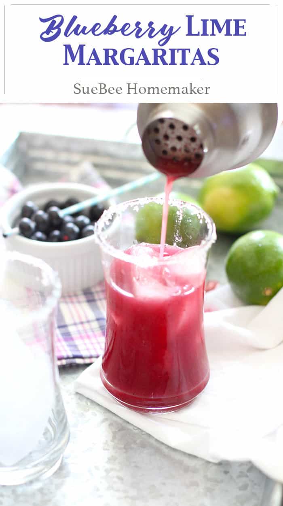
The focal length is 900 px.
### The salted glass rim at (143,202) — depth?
56.3 centimetres

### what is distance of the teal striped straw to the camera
69.8 centimetres

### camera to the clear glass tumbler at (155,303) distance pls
51.7 centimetres

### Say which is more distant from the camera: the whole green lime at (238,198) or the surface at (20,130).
the surface at (20,130)

